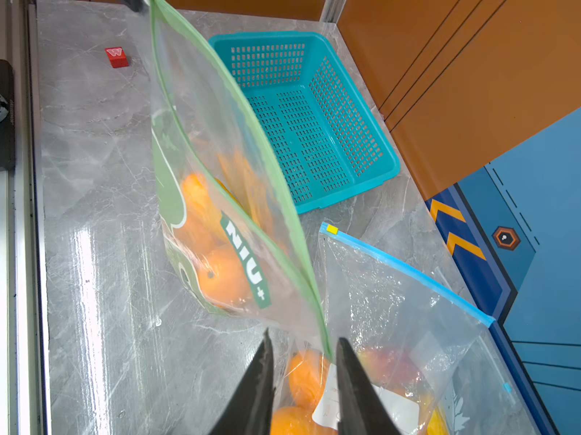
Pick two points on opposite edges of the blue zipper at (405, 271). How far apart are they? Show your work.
Real size ≈ 26.8 cm
Endpoints: (321, 224), (493, 321)
Size in pixels = √((493 - 321)² + (321 - 224)²) = 197 px
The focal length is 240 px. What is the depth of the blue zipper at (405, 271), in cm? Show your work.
Distance = focal length × real size / size in pixels = 240 × 26.8 / 197 = 32.6 cm
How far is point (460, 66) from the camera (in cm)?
48.3
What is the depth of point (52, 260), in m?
0.345
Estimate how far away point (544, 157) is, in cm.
40.0
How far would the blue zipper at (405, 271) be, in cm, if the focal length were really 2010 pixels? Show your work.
Distance = focal length × real size / size in pixels = 2010 × 26.8 / 197 = 273.4 cm
